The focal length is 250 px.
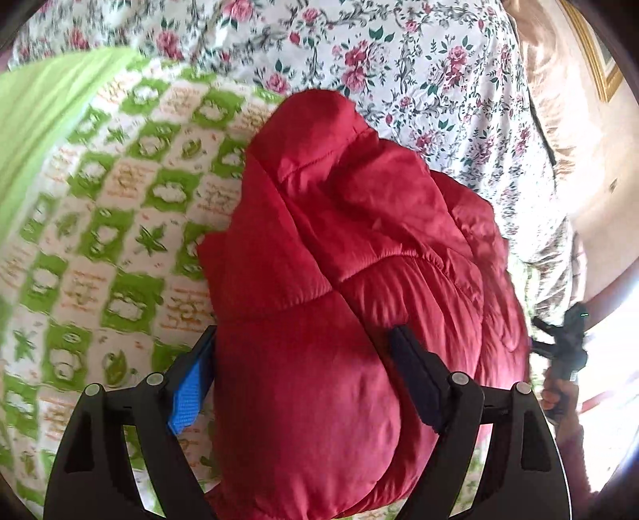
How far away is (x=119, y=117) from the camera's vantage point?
5.88 inches

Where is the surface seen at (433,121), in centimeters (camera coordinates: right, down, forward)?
(16.0, -17.7, 24.6)

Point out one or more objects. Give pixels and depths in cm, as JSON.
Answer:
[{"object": "green-checked bedcover", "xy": [111, 240], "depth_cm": 13.7}]

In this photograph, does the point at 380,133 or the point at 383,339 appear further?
the point at 380,133

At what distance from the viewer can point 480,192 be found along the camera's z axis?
341 mm

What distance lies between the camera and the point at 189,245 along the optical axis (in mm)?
169

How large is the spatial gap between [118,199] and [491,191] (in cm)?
51.8

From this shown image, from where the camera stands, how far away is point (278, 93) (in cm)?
21.9

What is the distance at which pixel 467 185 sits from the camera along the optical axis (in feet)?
1.114

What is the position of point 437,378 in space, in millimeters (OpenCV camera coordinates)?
(45, 40, 70)

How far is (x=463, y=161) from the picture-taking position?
0.295 meters

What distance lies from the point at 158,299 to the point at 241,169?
0.134 m

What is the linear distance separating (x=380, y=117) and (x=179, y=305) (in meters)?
0.283

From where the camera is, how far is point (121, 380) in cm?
10.6

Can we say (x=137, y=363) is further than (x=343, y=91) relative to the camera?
No

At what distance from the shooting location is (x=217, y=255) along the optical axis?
0.528ft

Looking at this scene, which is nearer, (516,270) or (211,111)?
(211,111)

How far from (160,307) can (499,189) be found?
0.511 metres
